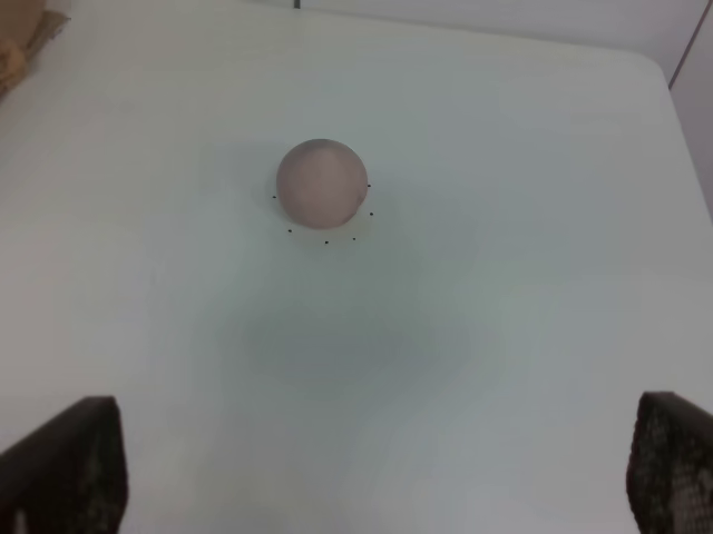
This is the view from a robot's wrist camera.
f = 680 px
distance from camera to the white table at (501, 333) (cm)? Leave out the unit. 46.4
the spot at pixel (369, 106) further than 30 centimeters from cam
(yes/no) yes
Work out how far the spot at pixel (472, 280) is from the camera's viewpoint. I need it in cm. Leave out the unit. 49.2
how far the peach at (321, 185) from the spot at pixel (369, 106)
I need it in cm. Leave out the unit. 18.4
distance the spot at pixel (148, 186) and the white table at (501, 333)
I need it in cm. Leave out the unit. 29.1
